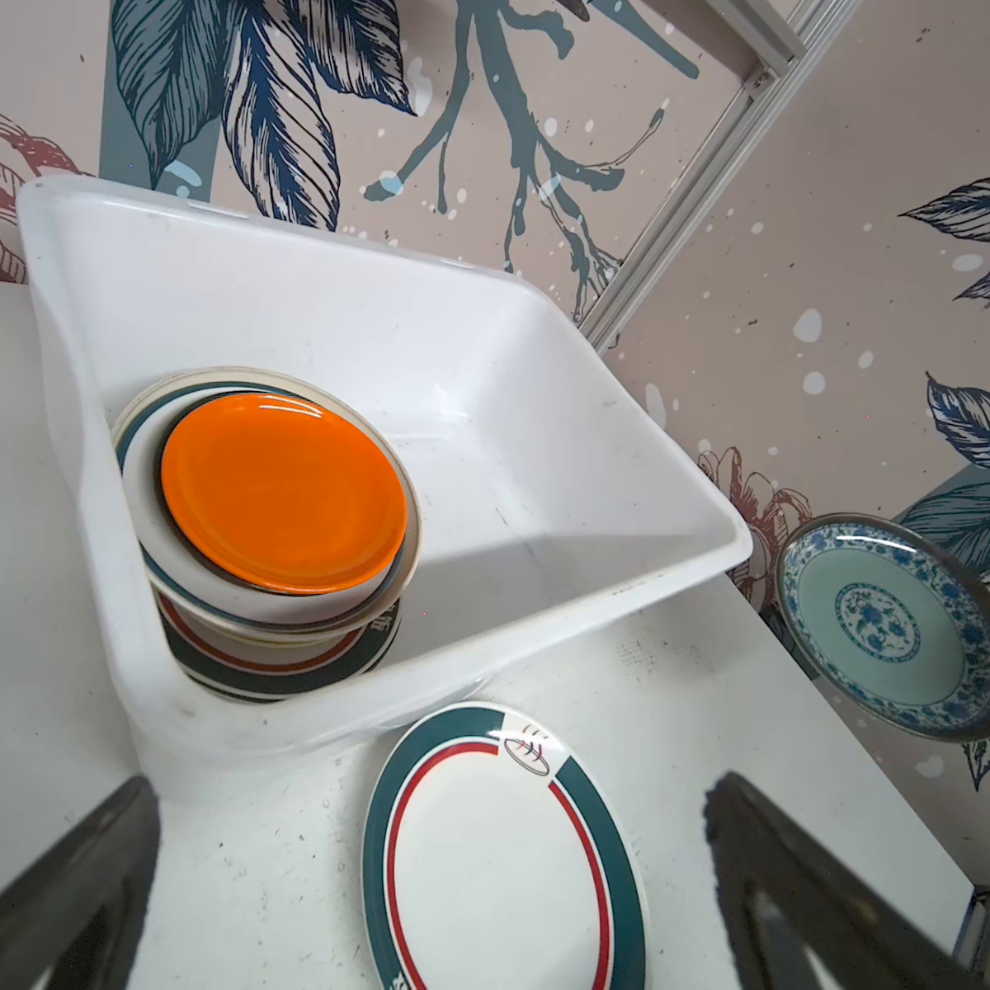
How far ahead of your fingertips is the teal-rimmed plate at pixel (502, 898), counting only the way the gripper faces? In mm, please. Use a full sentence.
Along the tool axis, the teal-rimmed plate at pixel (502, 898) sits beyond the tool tip by 117 mm.
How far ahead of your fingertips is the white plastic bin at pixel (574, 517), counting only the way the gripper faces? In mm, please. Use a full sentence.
Along the tool axis, the white plastic bin at pixel (574, 517) sits beyond the tool tip by 389 mm.
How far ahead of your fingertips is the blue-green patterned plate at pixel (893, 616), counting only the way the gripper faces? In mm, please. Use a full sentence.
Along the tool axis, the blue-green patterned plate at pixel (893, 616) sits beyond the tool tip by 238 mm.
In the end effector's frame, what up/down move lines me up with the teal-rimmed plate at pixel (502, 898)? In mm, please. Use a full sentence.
The up/down offset of the teal-rimmed plate at pixel (502, 898) from the tool axis, in the end effector's frame, is 242 mm down.
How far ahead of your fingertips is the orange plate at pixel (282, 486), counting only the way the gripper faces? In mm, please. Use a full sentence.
Along the tool axis, the orange plate at pixel (282, 486) sits beyond the tool tip by 255 mm.
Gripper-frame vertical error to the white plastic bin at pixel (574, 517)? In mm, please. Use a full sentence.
The gripper's vertical error to the white plastic bin at pixel (574, 517), expressed in its own frame, is 172 mm down.
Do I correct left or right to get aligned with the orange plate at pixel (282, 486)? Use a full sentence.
The lateral correction needed for the orange plate at pixel (282, 486) is to the left.
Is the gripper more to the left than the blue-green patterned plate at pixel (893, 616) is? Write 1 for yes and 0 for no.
1
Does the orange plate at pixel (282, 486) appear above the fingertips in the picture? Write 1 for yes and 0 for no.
1.
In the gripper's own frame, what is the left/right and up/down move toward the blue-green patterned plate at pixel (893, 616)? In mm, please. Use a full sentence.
The sideways and vertical offset from the gripper's axis to the blue-green patterned plate at pixel (893, 616) is 322 mm right and 161 mm down.
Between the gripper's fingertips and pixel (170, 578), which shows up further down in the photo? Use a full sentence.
The gripper's fingertips are further down in the photo.
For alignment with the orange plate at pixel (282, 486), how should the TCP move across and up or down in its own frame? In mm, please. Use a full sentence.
The sideways and vertical offset from the gripper's axis to the orange plate at pixel (282, 486) is 90 mm left and 72 mm down.
